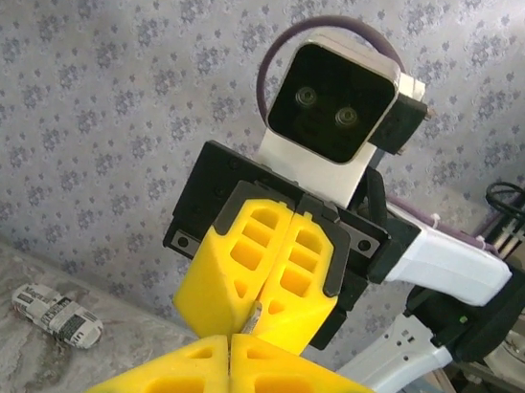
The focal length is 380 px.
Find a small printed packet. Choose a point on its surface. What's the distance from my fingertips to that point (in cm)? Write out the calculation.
Where the fingertips would meet: at (228, 356), depth: about 9.3 cm
Small printed packet: at (58, 314), depth: about 61.2 cm
Ahead = object depth - fingertip depth = 61.2 - 9.3 = 51.9 cm
Right of the fingertips: about -27.0 cm
Down from the fingertips: about 12.6 cm
Total distance = sqrt(ahead^2 + right^2 + down^2) = sqrt(51.9^2 + (-27.0)^2 + 12.6^2) = 59.8 cm
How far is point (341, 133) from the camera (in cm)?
15.5
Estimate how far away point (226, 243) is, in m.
0.129
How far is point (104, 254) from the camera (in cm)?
81.2
